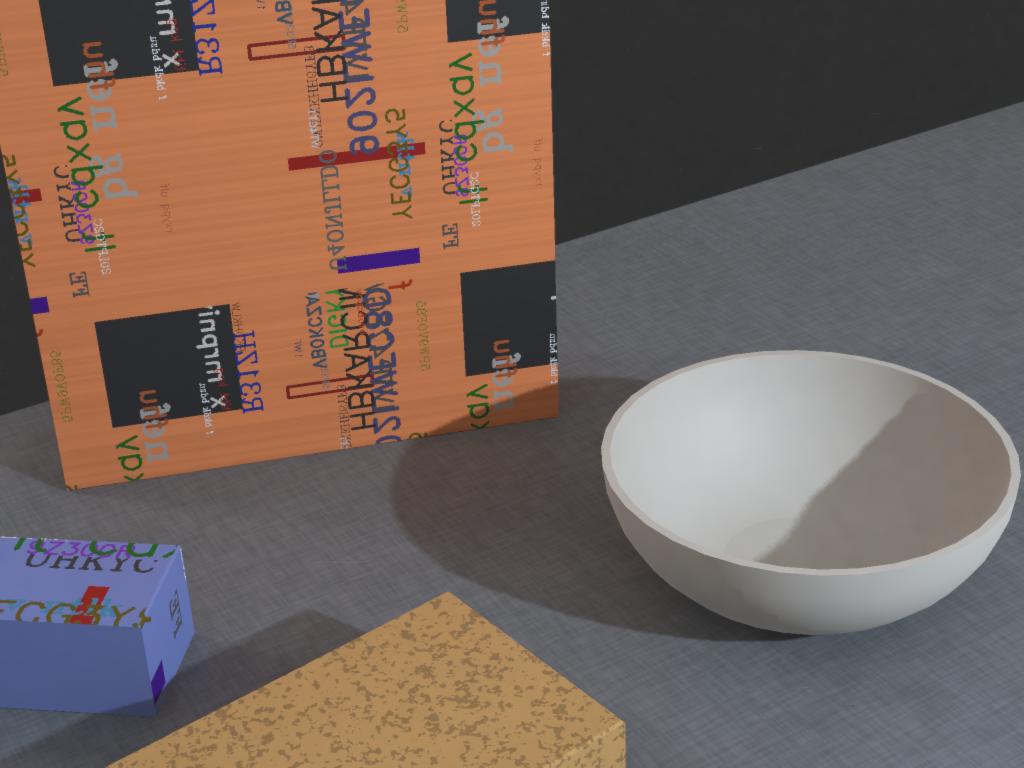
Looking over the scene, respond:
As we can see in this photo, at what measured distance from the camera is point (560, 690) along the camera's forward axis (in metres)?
0.519

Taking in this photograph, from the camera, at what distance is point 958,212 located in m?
0.863

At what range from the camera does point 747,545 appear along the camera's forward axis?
0.625 m

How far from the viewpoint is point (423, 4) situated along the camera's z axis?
61.4 cm

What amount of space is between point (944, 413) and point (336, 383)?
22.7 centimetres

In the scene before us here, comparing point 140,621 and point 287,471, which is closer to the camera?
point 140,621

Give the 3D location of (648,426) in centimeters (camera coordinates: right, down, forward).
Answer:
(4.9, 1.5, 63.3)

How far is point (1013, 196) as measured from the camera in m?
0.876

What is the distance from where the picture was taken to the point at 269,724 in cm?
51.0

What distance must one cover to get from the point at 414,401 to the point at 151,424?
0.331 ft

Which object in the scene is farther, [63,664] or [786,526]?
[786,526]

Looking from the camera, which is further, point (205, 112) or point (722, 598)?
point (205, 112)

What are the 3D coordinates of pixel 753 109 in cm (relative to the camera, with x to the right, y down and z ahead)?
(37.3, -42.4, 274.1)

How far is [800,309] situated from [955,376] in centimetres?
8.3

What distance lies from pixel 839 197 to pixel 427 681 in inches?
17.42

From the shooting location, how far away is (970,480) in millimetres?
613

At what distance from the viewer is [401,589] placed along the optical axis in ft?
2.022
